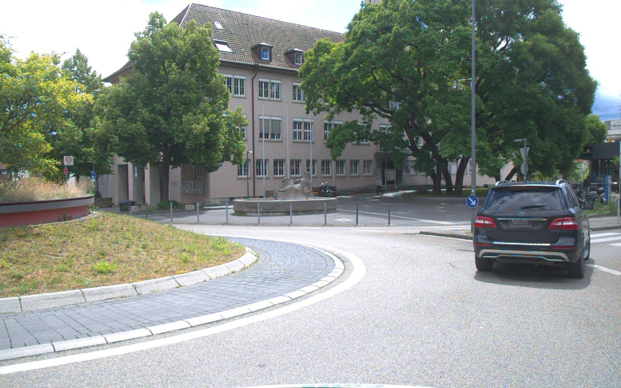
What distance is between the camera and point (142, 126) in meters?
31.3

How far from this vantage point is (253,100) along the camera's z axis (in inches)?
1849

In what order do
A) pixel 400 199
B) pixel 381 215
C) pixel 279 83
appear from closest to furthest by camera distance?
1. pixel 381 215
2. pixel 400 199
3. pixel 279 83

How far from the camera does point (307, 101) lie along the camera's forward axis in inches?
1667

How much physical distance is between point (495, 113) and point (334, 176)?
1706cm

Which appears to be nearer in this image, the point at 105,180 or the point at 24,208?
the point at 24,208

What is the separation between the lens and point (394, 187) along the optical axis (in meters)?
53.6

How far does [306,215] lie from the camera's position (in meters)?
27.7

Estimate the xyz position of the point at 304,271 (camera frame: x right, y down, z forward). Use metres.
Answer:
(-0.21, 1.50, 10.21)

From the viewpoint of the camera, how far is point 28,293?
7.06 metres

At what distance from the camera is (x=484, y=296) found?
794 centimetres

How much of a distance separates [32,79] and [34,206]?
2.20 m

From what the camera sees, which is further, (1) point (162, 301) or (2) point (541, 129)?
(2) point (541, 129)

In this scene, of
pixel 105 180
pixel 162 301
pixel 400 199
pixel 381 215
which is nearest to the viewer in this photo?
pixel 162 301

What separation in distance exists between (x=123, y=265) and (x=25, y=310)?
2.14 metres

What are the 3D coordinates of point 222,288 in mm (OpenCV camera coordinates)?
(-1473, 1481, 8280)

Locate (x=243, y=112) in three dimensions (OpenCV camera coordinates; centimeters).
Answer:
(-640, -665, 4638)

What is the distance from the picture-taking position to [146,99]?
33.0 metres

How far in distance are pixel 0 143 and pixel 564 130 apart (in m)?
35.5

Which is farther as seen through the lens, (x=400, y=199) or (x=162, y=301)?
(x=400, y=199)

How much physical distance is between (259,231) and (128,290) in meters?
13.0

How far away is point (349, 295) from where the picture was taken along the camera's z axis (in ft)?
26.3

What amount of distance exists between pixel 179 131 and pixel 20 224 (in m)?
23.3
